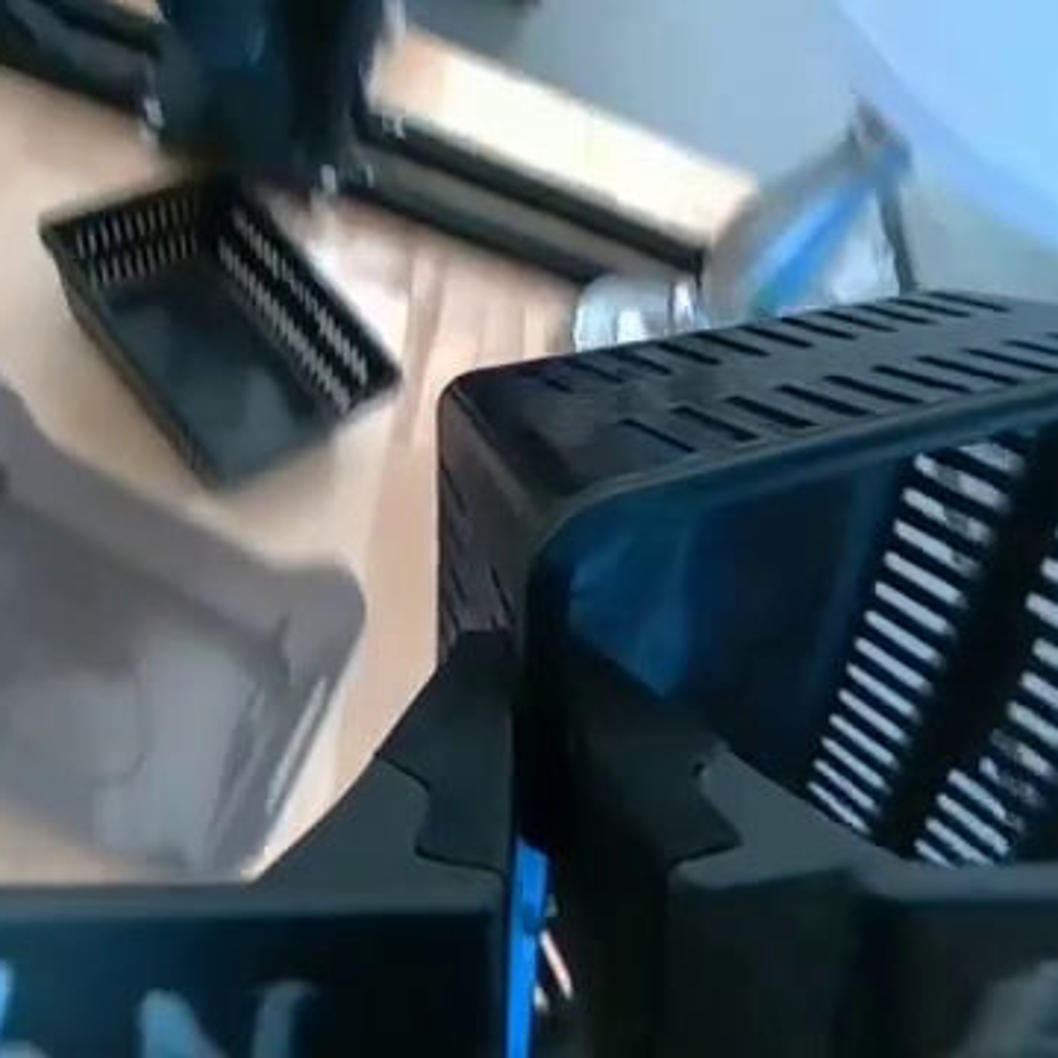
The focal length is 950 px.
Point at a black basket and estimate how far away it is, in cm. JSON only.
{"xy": [248, 357], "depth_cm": 51.9}
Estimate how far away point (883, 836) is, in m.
0.19
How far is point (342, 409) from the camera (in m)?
0.51
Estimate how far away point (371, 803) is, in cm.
6.6
